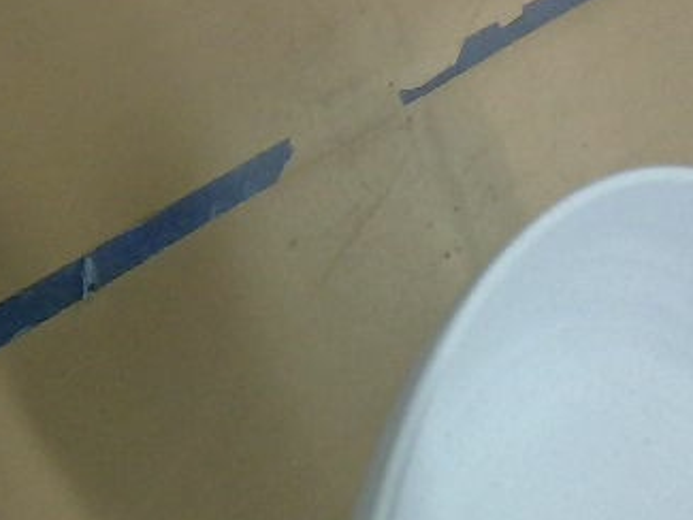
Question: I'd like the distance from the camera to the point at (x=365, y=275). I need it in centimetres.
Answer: About 32.7 centimetres from the camera.

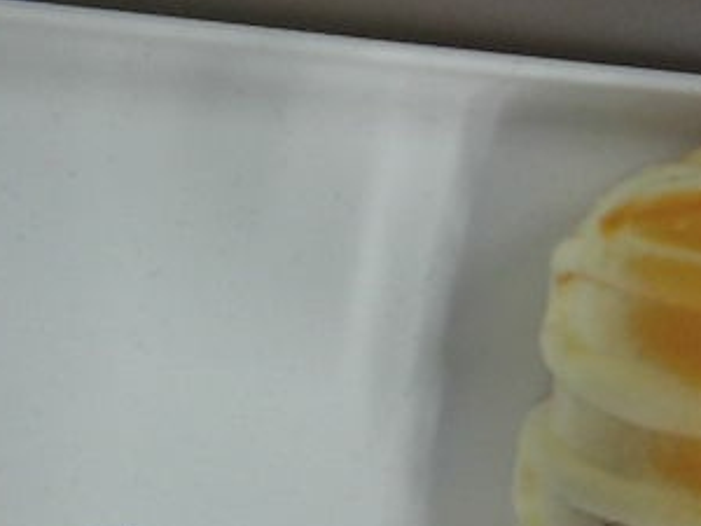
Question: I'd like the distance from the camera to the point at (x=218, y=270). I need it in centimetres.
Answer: About 19.9 centimetres from the camera.

